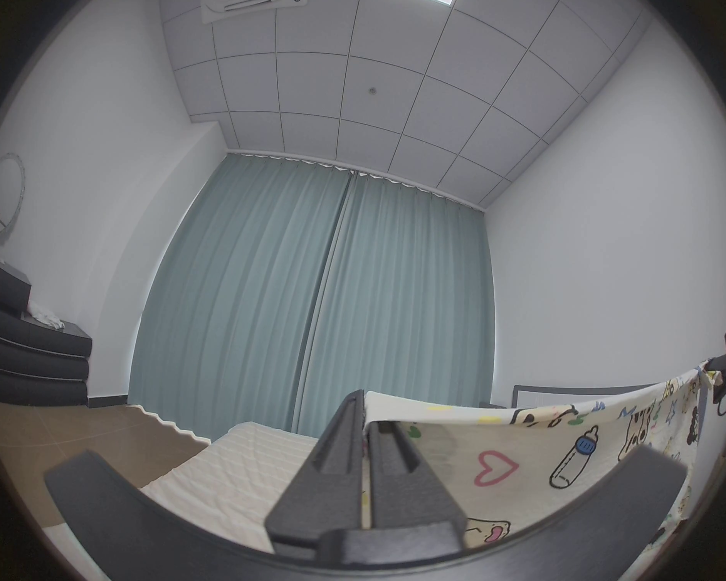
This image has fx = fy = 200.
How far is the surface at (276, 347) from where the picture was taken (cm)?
About 141.2 centimetres.

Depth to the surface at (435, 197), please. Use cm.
I'd say 217.6 centimetres.

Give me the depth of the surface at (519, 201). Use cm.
I'd say 164.2 centimetres.

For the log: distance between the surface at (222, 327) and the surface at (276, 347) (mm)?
It's about 487 millimetres.

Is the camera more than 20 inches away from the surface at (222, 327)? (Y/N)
Y

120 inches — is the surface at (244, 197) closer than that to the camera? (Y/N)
Y

